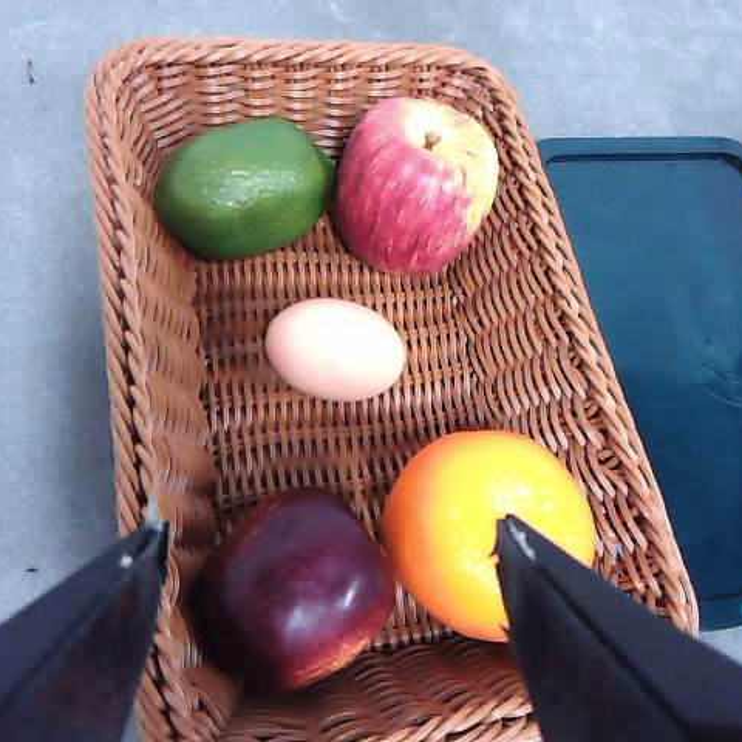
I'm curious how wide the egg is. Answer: about 59mm
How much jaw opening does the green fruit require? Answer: about 53mm
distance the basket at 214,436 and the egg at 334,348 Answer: about 66mm
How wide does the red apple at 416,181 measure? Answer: about 67mm
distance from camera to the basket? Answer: about 302mm
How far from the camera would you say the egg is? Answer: about 286mm
